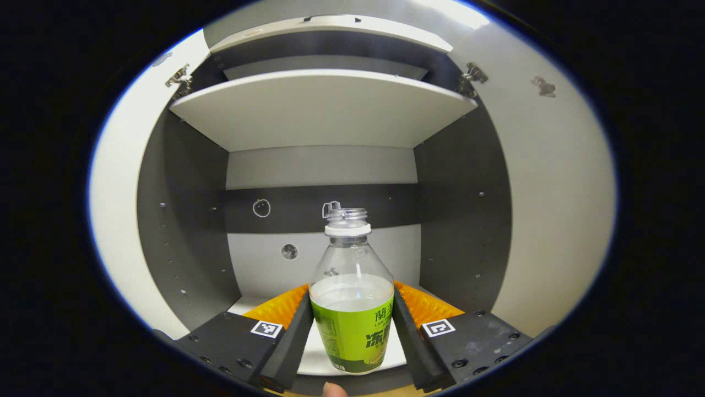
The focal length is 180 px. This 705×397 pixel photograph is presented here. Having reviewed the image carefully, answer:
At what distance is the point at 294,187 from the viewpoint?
1.270 feet

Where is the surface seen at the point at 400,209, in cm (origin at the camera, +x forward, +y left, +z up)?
(43.1, -12.1, -2.4)

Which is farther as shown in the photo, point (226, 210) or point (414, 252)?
point (414, 252)

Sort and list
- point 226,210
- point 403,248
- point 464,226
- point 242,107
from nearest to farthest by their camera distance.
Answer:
point 242,107
point 464,226
point 226,210
point 403,248

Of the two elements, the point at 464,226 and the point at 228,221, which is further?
the point at 228,221

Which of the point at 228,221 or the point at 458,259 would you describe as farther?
the point at 228,221

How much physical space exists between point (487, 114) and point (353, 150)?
31.8cm

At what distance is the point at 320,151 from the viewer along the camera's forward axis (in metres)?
0.406

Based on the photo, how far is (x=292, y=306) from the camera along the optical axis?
0.322ft

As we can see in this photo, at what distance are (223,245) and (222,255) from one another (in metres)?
0.030

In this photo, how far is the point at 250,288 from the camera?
350 millimetres

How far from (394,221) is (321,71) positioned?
1.267 ft

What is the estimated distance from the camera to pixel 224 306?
0.807 ft

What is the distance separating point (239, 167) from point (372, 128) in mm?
331

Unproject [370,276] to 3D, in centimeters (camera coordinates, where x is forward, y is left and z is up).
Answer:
(10.5, -1.2, -5.6)

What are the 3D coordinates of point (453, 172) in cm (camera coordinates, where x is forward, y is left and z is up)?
(30.6, -20.3, 6.5)

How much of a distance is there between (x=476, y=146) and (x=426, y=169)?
174 millimetres

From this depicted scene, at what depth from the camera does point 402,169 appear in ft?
1.451

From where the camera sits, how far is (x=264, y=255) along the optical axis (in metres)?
0.363

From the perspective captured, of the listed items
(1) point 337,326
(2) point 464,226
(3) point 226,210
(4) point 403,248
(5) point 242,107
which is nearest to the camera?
(1) point 337,326

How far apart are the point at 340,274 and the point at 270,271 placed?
1.144 ft

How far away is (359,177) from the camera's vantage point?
1.374ft

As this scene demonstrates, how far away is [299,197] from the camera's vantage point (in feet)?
1.272
